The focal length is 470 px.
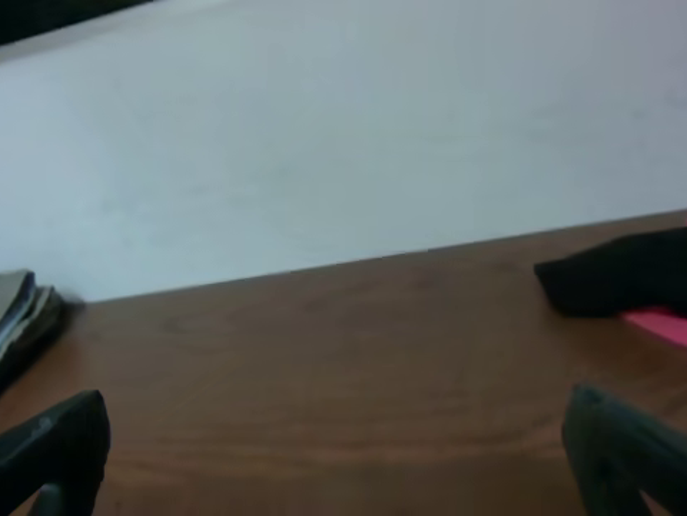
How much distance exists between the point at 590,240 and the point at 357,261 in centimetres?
28.3

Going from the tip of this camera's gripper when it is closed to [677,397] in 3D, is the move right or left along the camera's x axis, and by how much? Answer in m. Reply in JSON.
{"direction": "right", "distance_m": 0.234}

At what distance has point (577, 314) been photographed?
16.82 inches

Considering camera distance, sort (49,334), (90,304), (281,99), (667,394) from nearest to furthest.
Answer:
(667,394) → (281,99) → (49,334) → (90,304)

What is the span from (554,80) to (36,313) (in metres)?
0.690

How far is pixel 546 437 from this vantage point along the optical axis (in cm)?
31.8

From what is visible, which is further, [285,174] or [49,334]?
[49,334]

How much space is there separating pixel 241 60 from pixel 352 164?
174 millimetres

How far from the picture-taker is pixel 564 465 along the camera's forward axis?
0.974ft

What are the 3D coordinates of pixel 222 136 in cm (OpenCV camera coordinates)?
(-14.9, -14.9, 56.8)

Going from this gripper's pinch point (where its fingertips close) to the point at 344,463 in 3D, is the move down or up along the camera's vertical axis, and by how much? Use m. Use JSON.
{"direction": "down", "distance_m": 0.113}

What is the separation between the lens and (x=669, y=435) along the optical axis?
75 mm

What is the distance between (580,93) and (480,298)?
248 mm

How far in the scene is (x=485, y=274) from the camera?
53.3 cm

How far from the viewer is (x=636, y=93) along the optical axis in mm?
500

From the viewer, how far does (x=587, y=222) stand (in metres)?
0.570

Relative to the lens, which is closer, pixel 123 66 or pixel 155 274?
pixel 123 66

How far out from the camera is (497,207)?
570 mm

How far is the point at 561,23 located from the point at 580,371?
350 mm

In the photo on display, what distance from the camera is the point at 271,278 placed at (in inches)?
25.44

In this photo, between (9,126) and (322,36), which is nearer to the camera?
(322,36)

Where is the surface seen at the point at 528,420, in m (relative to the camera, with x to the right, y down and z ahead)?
(0.133, 0.116, 0.335)

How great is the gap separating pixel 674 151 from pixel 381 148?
12.83 inches

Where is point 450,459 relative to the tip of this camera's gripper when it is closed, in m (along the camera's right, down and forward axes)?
(0.075, 0.103, 0.224)

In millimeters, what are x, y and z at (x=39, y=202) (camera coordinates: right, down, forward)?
(-428, -78, 639)

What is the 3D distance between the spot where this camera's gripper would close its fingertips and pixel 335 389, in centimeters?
32.6

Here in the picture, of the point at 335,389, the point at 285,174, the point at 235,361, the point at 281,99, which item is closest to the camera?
the point at 335,389
